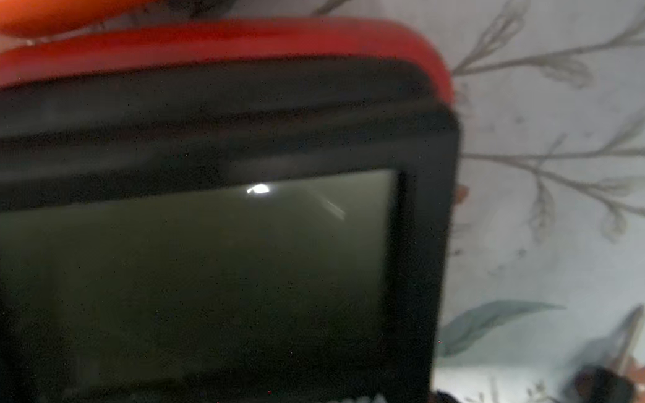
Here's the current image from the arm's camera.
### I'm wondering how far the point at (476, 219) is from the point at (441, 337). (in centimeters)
3.1 cm

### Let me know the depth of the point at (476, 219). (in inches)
4.3 in

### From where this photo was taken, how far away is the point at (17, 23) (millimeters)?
53 mm

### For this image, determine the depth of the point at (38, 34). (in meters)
0.058 m

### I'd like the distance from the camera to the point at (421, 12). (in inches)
3.6 in

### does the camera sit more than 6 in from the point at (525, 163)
No

